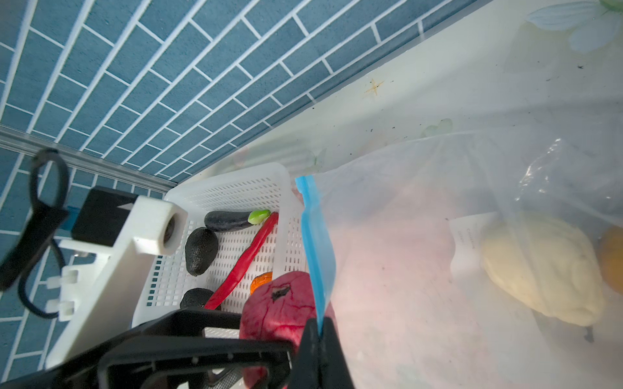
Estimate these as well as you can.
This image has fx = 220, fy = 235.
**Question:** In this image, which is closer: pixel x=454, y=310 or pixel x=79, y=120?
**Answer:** It's pixel x=454, y=310.

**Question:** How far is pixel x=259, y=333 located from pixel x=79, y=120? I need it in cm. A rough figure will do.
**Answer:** 63cm or so.

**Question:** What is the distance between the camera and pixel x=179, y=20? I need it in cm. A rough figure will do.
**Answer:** About 31cm.

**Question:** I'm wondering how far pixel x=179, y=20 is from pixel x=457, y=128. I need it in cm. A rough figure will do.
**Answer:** Close to 41cm.

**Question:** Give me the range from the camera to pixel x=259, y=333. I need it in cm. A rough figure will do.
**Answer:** Maybe 12cm.

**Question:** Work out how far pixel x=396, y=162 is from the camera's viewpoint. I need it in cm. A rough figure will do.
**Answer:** I'd estimate 31cm.

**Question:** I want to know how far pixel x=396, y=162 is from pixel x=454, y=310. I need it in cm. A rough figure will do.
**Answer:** My estimate is 18cm.

